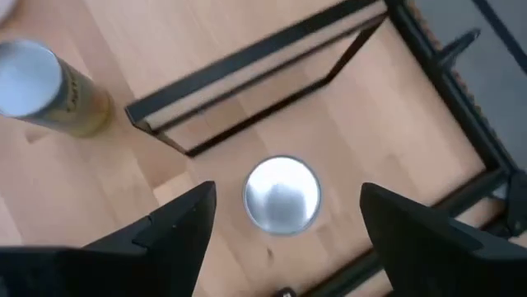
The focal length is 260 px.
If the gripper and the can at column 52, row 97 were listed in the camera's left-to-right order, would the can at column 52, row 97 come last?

no

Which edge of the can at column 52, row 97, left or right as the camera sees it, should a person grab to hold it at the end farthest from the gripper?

left

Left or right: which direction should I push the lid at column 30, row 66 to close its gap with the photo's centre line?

right

